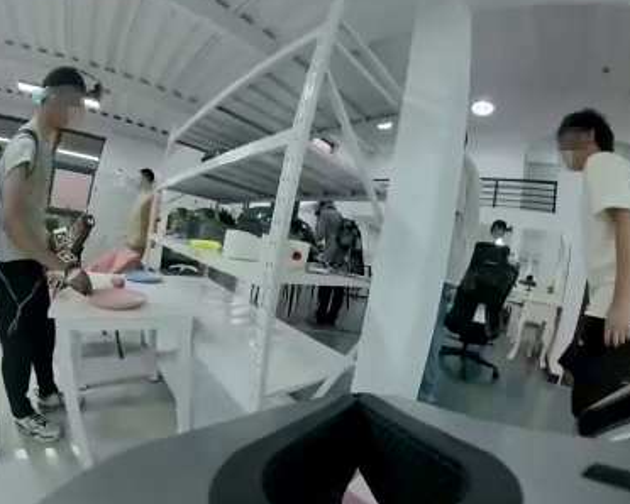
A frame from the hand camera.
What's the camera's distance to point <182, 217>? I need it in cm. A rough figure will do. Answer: around 193 centimeters
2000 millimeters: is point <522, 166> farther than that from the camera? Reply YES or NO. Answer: YES
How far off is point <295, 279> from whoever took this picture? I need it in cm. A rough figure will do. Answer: around 77 centimeters
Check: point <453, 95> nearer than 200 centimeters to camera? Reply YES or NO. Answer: YES
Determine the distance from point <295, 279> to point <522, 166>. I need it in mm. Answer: around 7146 millimeters
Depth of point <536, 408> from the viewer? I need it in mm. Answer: around 1240 millimeters
